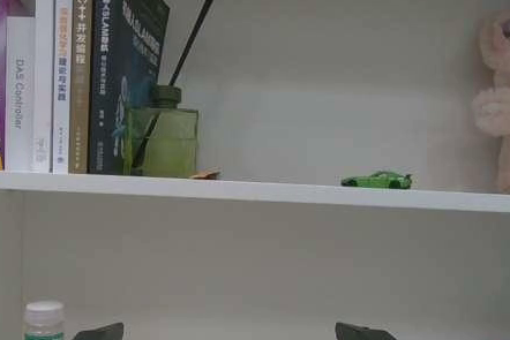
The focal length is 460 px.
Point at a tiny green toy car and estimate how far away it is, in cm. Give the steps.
Location: (376, 179)
Endpoints: (345, 178), (412, 181)
Apparent size = sqrt((412 - 345)^2 + (181 - 178)^2) = 67 px
Real size ≈ 7.7 cm
Depth = focal length * real size / apparent size = 460 * 7.7 / 67 = 52.9 cm
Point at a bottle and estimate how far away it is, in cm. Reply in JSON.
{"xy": [45, 326], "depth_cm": 48.2}
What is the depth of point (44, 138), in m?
0.492
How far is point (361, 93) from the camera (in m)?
0.688
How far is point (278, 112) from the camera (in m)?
0.686
